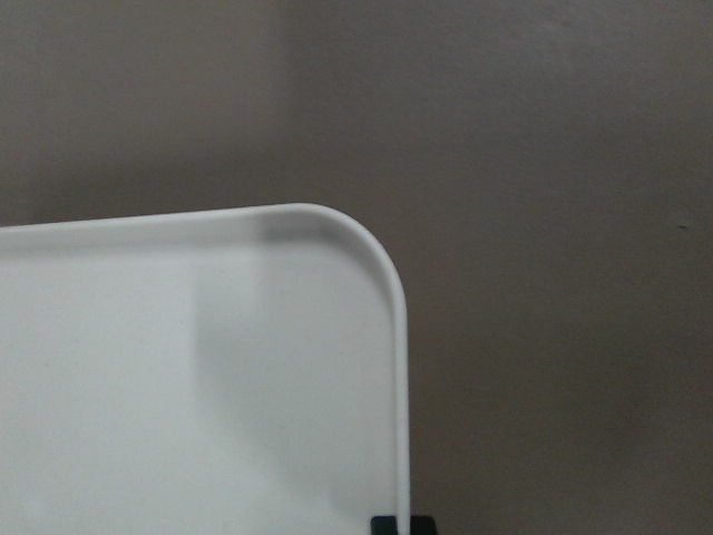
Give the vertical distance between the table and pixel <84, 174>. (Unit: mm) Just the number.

0

